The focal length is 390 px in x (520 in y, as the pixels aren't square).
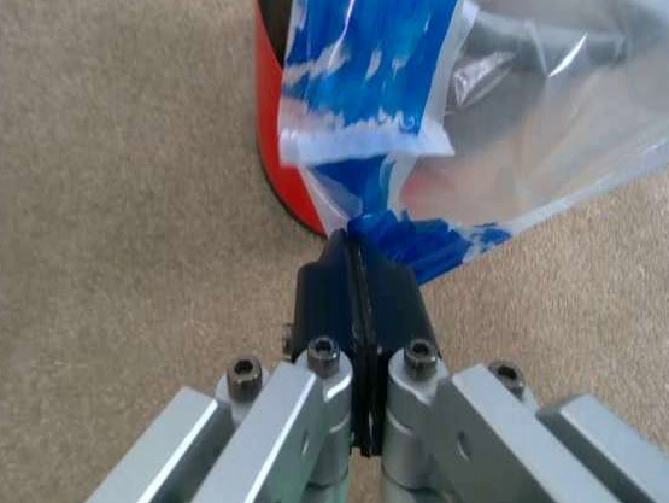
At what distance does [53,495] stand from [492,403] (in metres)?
0.356

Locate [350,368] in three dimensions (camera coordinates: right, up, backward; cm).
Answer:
(0.4, -2.0, -9.1)

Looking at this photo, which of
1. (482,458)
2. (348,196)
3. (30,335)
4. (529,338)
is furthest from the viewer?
(529,338)

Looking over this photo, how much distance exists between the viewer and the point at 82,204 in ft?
1.122

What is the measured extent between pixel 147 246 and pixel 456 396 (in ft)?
1.102

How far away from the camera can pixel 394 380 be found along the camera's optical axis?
3.48 inches

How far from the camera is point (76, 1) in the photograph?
37.8cm

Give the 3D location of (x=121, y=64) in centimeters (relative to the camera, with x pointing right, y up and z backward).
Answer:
(-21.2, 13.9, -37.7)

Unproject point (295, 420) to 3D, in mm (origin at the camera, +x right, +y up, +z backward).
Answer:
(-7, -23, -72)

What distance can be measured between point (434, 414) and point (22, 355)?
0.360 m

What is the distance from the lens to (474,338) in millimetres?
412

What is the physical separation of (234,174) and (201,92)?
0.244ft

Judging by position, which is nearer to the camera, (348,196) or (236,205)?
(348,196)

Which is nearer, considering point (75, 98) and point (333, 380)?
point (333, 380)

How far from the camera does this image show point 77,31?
1.222ft

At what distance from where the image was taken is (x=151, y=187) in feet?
1.181

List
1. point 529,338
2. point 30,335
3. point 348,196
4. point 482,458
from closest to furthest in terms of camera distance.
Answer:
point 482,458, point 348,196, point 30,335, point 529,338

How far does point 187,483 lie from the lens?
0.071 meters

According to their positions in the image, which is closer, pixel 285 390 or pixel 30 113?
pixel 285 390

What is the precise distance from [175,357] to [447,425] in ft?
1.008

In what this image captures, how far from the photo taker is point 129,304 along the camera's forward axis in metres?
0.335

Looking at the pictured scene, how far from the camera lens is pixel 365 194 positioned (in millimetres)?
141

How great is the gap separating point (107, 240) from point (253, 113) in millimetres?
167
